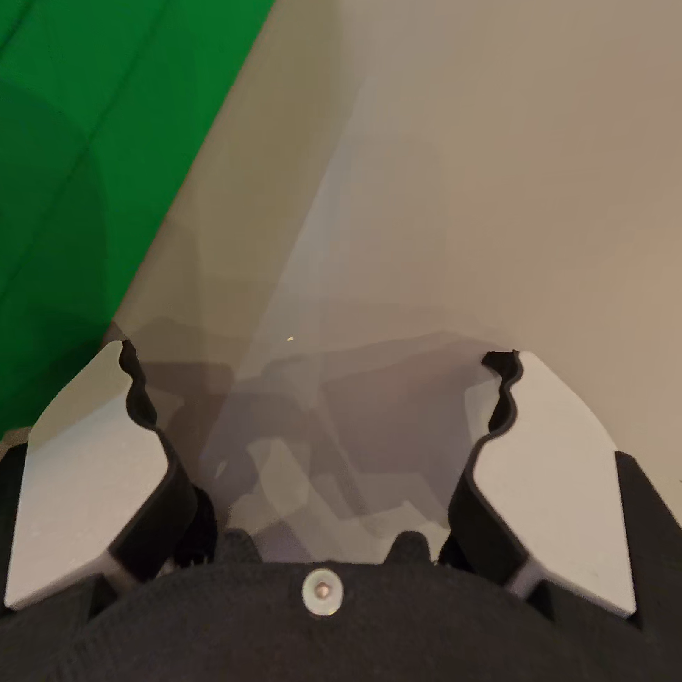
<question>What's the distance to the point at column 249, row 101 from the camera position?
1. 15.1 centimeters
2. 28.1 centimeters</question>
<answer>1. 15.1 centimeters</answer>
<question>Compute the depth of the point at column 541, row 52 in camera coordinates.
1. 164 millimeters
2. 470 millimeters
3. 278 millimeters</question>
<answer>1. 164 millimeters</answer>
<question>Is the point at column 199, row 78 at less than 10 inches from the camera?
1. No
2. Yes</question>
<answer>2. Yes</answer>
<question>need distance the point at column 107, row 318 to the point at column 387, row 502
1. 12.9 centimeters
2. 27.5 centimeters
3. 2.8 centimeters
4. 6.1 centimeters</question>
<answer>1. 12.9 centimeters</answer>
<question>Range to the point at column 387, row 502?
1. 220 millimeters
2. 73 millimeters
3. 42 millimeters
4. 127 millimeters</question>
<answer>4. 127 millimeters</answer>
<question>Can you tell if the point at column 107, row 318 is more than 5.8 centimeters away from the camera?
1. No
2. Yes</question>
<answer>2. Yes</answer>
